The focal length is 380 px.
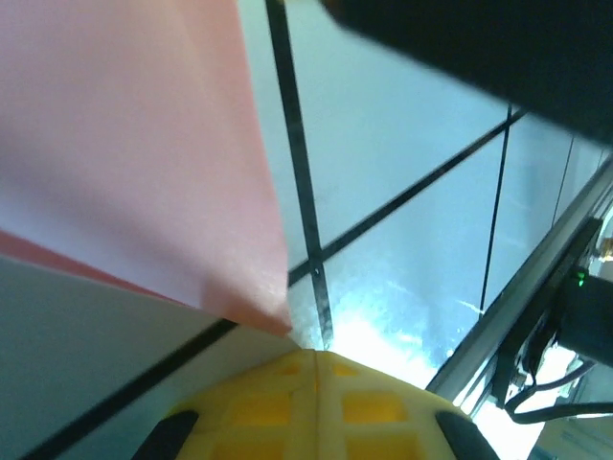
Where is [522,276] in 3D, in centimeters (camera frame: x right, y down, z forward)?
(13.2, 2.7, 22.9)

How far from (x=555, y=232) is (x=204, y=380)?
0.27 m

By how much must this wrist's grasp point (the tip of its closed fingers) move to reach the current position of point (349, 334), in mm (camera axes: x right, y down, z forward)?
(11, -6, 11)

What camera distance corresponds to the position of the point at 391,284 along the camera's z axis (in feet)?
0.37

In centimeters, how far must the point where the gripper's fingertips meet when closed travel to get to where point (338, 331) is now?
1.3

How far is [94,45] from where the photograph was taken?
4.4cm

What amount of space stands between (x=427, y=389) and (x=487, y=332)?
64 mm

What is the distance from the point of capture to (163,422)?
2.40 inches

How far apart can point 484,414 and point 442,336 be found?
0.16m

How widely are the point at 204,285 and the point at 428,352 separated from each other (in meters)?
0.12

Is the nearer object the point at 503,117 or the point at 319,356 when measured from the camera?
the point at 319,356

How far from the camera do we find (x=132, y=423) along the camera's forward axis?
63mm

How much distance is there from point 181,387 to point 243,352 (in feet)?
0.04

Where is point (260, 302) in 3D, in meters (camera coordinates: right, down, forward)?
(-0.009, 0.014, 0.076)

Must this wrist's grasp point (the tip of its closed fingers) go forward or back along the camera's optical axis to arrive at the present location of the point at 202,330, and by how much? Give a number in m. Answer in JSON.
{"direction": "back", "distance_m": 0.026}

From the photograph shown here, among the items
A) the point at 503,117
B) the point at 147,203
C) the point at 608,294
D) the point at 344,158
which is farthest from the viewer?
the point at 608,294

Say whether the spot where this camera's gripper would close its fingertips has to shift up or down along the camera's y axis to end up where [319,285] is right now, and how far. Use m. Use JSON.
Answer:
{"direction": "up", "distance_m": 0.022}

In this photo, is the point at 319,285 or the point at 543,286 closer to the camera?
the point at 319,285

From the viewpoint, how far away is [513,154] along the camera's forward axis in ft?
0.50

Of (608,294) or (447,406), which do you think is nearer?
(447,406)

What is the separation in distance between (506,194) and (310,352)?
119mm

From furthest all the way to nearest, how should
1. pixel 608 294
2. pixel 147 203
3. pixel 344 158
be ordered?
pixel 608 294, pixel 344 158, pixel 147 203

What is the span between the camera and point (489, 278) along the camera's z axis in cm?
18.1

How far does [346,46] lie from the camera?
7.1 cm

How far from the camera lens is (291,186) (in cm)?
7.2

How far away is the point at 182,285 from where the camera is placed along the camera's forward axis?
0.06 meters

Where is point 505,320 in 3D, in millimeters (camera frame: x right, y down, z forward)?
(123, 54, 232)
